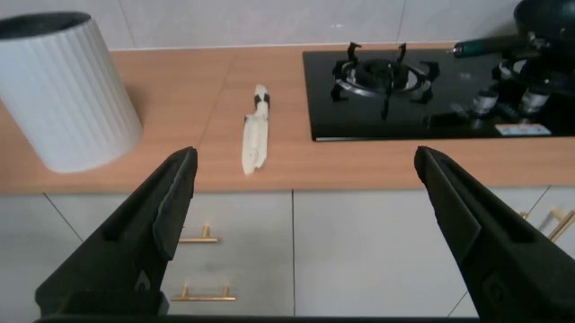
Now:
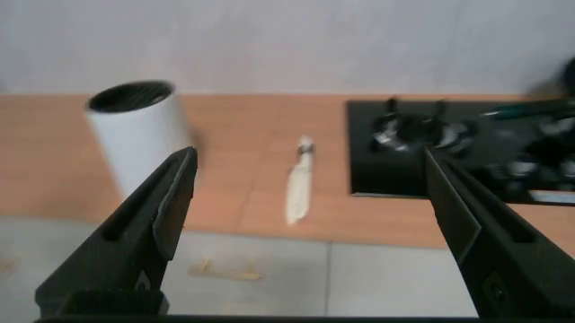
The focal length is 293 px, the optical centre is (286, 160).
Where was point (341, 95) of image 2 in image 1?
[296, 45]
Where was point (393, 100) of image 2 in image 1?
[352, 46]
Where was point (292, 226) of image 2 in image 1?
[250, 176]
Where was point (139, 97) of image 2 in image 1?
[44, 25]
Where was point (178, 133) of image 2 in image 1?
[101, 73]
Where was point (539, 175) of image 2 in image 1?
[500, 111]
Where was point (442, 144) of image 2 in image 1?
[405, 87]
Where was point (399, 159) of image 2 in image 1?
[362, 103]
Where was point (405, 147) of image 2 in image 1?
[369, 93]
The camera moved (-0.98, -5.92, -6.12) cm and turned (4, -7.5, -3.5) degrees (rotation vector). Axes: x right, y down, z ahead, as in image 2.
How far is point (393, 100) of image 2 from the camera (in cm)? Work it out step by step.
In image 1: (352, 46)
Lens distortion: small
Corrected for the turn = (352, 46) rotated by (-4, 7.5, 3.5) degrees = (398, 70)
Shift in y = 70 - 100 = -30 px
Pixels from centre = 70 - 160 = -90 px
Depth = (focal length × move down - pixels from centre × move ahead) / shift = (293 × (-5.92) - (-90) × (-6.12)) / (-30) = (-1734.56 - 550.8) / (-30) = -2285.36 / (-30) = 76.2 cm
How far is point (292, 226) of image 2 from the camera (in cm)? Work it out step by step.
In image 1: (250, 176)
Lens distortion: small
Corrected for the turn = (250, 176) rotated by (-4, 7.5, 3.5) degrees = (287, 195)
Shift in y = 195 - 226 = -31 px
Pixels from centre = 195 - 160 = 35 px
Depth = (focal length × move down - pixels from centre × move ahead) / shift = (293 × (-5.92) - 35 × (-6.12)) / (-31) = (-1734.56 - (-214.2)) / (-31) = -1520.36 / (-31) = 49.0 cm
